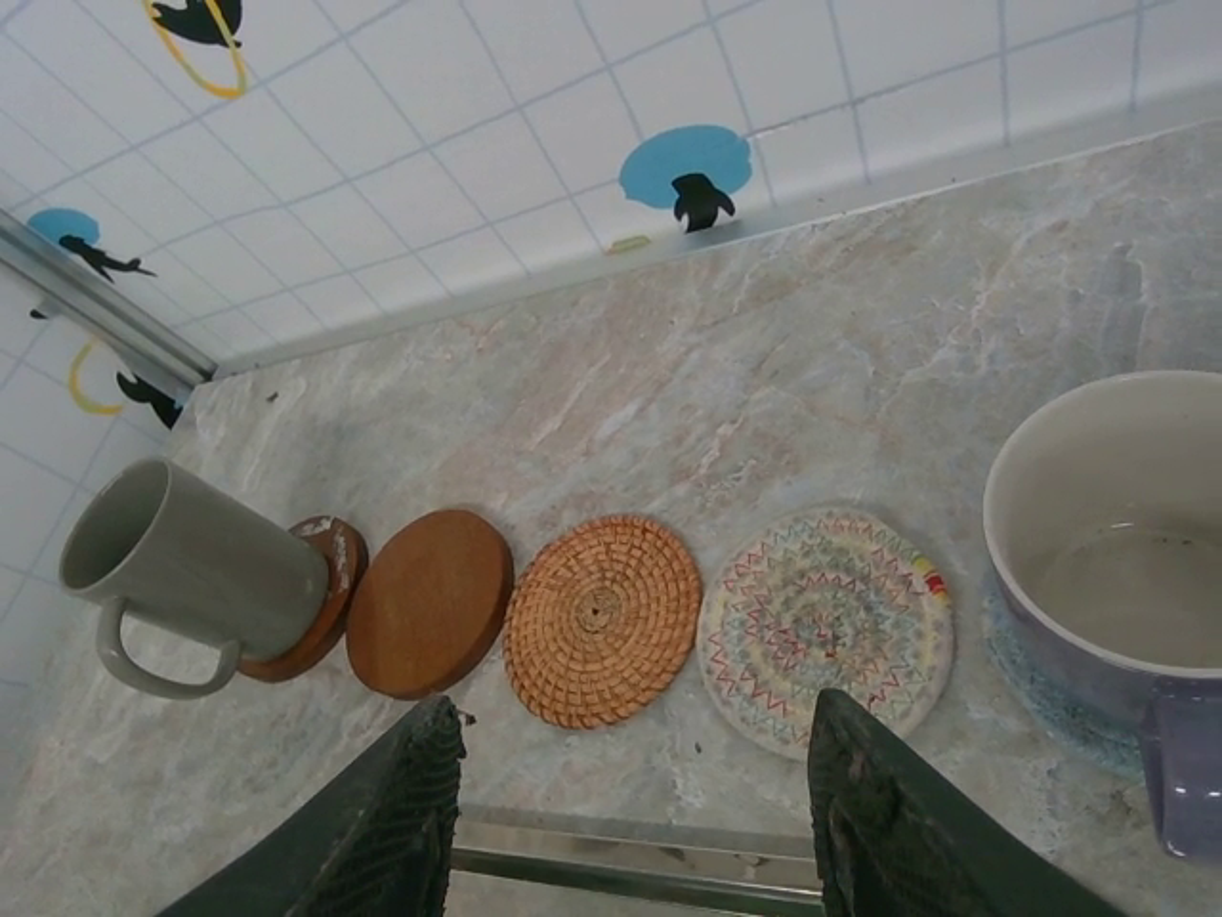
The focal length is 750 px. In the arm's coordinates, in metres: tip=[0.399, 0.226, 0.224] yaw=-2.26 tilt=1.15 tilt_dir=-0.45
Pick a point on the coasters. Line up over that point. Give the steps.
Coasters: pixel (602, 619)
Spot straight below the gripper: (926, 901)
Error right in the image ~ -0.122 m
Error up in the image ~ 0.123 m
Image right, in the arm's axes = (cos(yaw), sin(yaw)) = (cos(-2.26), sin(-2.26)) = (-0.636, -0.772)
Image up, in the arm's axes = (-sin(yaw), cos(yaw)) = (0.772, -0.636)
Move = error right * image right + error up * image up = -0.122 * (-0.636, -0.772) + 0.123 * (0.772, -0.636) = (0.173, 0.016) m
Goal = tip + move = (0.399, 0.226) + (0.173, 0.016) = (0.572, 0.242) m
Length of the move = sqrt(0.173**2 + 0.016**2) = 0.174 m
Lined up before the move (within 0.02 m)? 0.174 >= 0.02, so no
